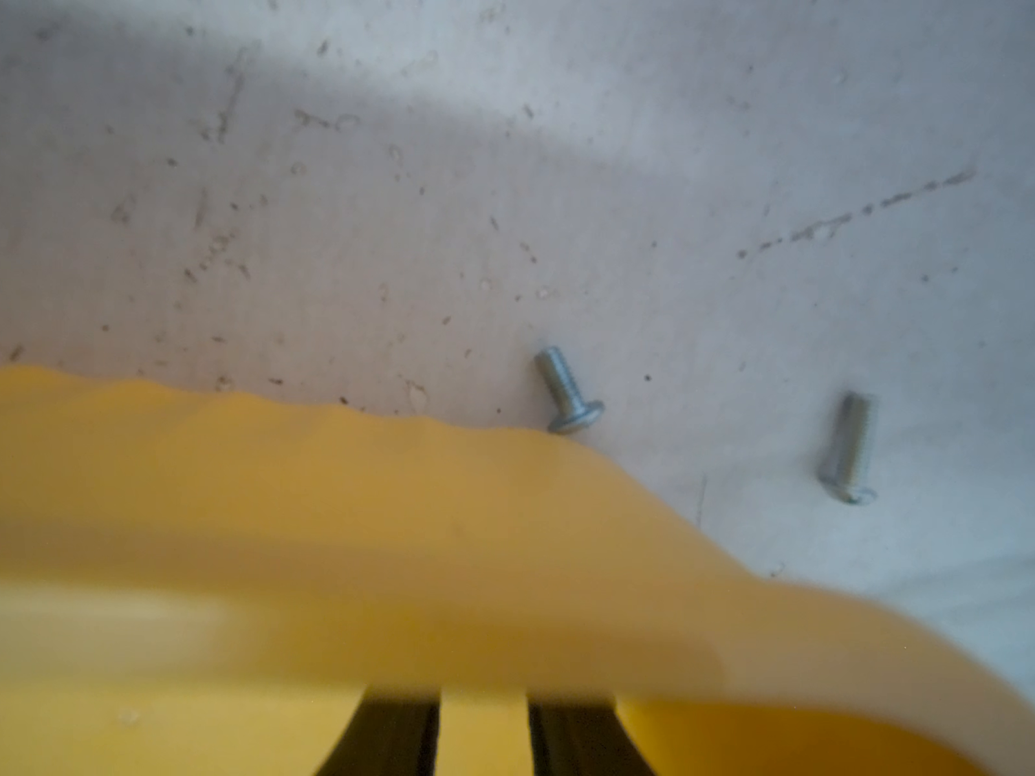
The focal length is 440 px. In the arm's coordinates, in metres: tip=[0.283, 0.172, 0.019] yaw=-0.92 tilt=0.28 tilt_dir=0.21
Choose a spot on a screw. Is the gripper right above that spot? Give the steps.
Screw: at (579, 413)
Going straight down, the gripper lands at: (478, 605)
Gap right in the image ≈ 0.021 m
Gap up in the image ≈ 0.044 m
Image right, in the arm's axes = (cos(yaw), sin(yaw)) = (cos(-0.92), sin(-0.92)) = (0.606, -0.796)
Image up, in the arm's axes = (-sin(yaw), cos(yaw)) = (0.796, 0.606)
Move = gap right × image right + gap up × image up = 0.021 × (0.606, -0.796) + 0.044 × (0.796, 0.606) = (0.048, 0.010) m
Goal = tip + move = (0.283, 0.172) + (0.048, 0.010) = (0.331, 0.182) m
Distance to move = √(0.048² + 0.010²) = 0.049 m
Lined up (within 0.02 m)? 0.049 ≥ 0.02, so no
